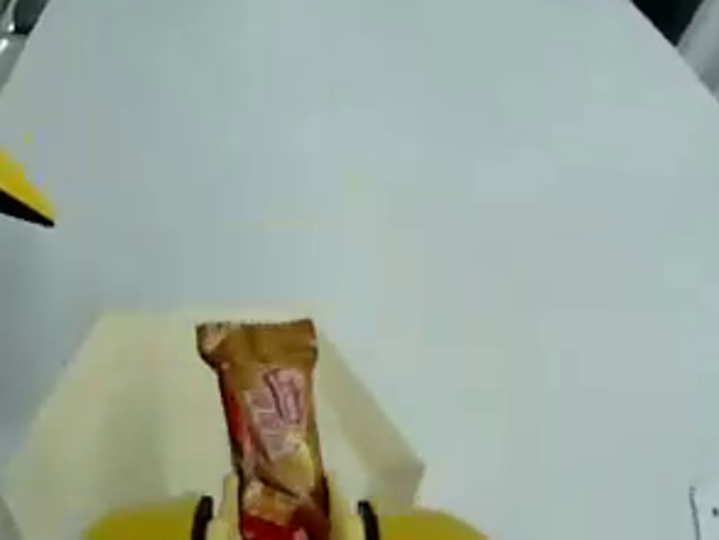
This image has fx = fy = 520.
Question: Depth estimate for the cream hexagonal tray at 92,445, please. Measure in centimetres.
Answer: 24.1

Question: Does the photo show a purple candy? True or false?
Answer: false

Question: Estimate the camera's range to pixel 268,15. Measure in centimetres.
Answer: 52.4

